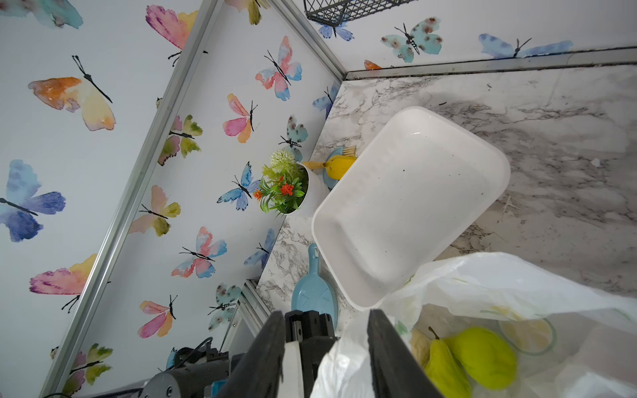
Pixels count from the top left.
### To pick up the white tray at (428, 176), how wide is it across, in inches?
Approx. 9.5 inches

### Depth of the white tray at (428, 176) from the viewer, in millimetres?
Approx. 463 millimetres

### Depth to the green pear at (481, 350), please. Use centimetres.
Approx. 29.9 centimetres

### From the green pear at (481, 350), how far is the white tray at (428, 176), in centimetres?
Approx. 28.5 centimetres

